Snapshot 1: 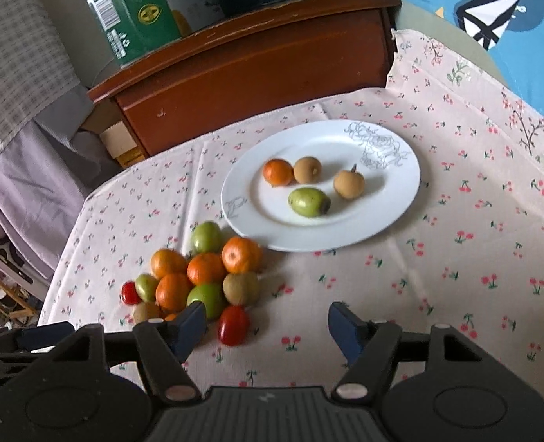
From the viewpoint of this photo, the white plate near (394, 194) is 0.24 m away.
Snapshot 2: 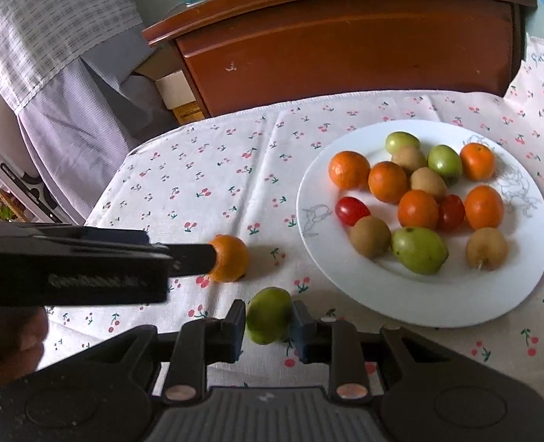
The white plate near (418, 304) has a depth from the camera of 0.15 m.
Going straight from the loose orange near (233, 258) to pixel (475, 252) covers 0.16 m.
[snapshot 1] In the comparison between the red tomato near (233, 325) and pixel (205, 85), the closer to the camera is the red tomato near (233, 325).
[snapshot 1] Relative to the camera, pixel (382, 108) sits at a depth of 0.37 m.
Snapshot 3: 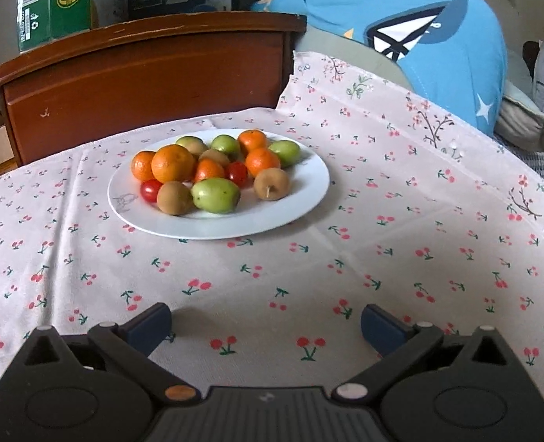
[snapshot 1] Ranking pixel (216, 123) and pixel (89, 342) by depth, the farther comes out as pixel (216, 123).
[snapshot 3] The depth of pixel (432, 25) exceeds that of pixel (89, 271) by 0.03 m.
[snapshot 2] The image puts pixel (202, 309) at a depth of 0.20 m.
